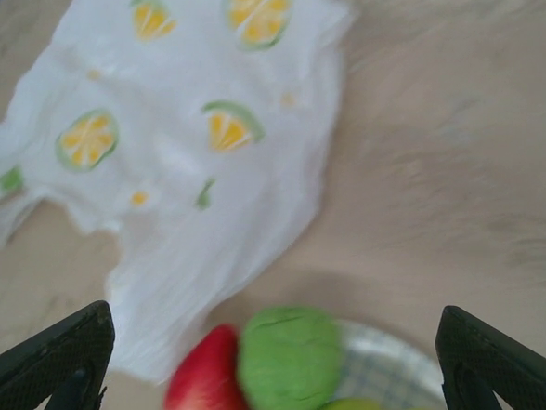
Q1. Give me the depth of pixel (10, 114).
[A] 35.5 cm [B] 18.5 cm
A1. A

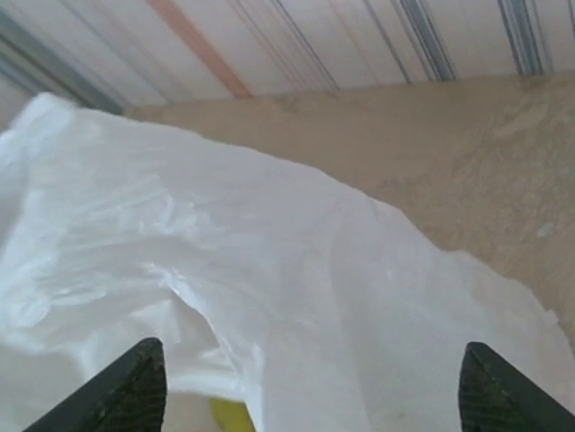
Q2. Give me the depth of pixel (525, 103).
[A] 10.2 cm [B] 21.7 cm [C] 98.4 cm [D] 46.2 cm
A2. D

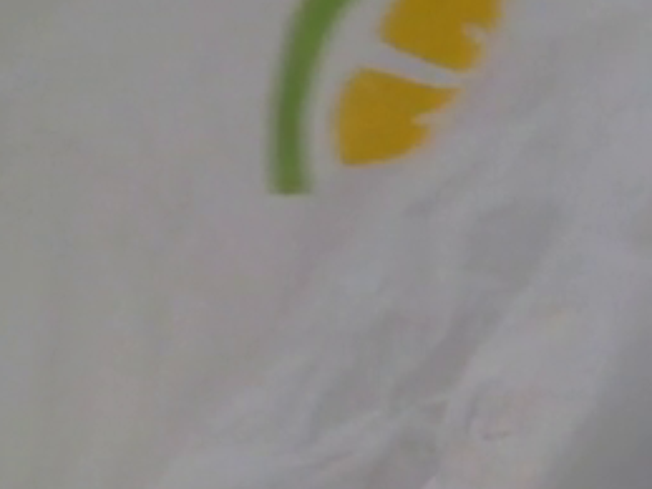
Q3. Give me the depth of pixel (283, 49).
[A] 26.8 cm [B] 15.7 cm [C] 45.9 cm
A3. A

